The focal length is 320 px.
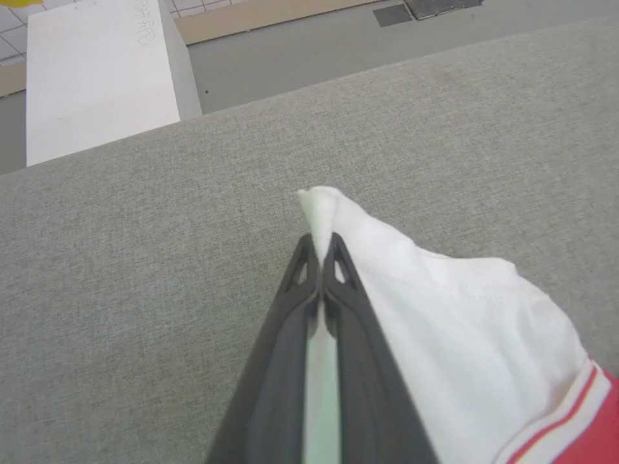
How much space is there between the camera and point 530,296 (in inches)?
5.68

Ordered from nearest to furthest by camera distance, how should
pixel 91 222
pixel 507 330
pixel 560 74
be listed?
pixel 507 330 < pixel 91 222 < pixel 560 74

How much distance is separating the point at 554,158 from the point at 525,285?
0.253 ft

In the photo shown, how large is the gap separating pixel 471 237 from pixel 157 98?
0.460 m

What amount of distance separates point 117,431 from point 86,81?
0.518m

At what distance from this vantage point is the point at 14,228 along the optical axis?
0.551ft

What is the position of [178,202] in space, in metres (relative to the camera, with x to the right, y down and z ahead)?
(-0.071, -0.016, 0.168)

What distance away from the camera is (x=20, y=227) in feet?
0.551

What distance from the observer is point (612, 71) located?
190mm

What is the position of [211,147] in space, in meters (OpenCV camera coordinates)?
(-0.057, -0.049, 0.180)

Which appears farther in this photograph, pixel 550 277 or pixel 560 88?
pixel 560 88

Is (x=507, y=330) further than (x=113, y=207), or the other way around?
(x=113, y=207)

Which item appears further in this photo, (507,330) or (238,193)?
(238,193)

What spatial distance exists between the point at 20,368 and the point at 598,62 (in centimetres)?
37.4

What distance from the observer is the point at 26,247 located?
16.3cm

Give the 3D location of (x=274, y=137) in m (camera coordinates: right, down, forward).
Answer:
(-0.020, -0.055, 0.180)

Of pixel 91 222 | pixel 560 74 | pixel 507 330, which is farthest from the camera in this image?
pixel 560 74

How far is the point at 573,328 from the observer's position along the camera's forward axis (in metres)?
0.139

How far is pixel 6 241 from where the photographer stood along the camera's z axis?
16.6 centimetres

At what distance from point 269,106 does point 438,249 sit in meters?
0.127

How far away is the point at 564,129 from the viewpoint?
17.4cm

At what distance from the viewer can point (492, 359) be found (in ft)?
0.451

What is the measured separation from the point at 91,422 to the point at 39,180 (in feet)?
0.450
